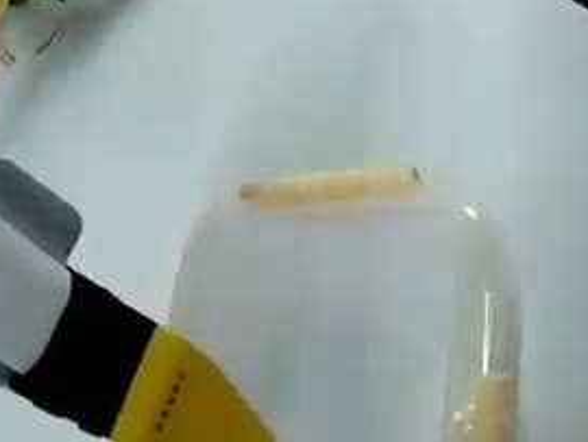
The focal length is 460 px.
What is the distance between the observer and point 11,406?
32.4cm

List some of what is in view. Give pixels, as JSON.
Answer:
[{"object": "clear plastic container", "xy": [343, 434]}]

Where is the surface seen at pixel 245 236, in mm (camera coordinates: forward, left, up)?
(265, 28, -9)

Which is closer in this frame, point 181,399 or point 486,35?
point 181,399

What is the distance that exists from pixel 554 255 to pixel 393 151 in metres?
0.10

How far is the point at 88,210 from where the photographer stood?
371 mm

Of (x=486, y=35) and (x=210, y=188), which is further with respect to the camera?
(x=210, y=188)

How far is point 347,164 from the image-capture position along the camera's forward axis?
0.825 ft

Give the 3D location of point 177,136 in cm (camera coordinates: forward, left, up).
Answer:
(34.7, 9.1, 6.6)

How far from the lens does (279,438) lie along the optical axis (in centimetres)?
19.9

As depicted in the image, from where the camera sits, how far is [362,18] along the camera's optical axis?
1.010ft

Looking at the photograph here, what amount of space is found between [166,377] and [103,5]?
64.3cm

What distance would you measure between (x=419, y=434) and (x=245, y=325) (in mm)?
107

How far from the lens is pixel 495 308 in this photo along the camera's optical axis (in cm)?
17.8

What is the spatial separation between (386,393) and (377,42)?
0.22 metres

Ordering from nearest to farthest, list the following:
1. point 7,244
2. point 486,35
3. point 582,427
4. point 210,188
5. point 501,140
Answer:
point 7,244 → point 582,427 → point 501,140 → point 486,35 → point 210,188

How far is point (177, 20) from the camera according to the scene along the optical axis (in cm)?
45.7

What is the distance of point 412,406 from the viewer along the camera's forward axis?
17.7 centimetres
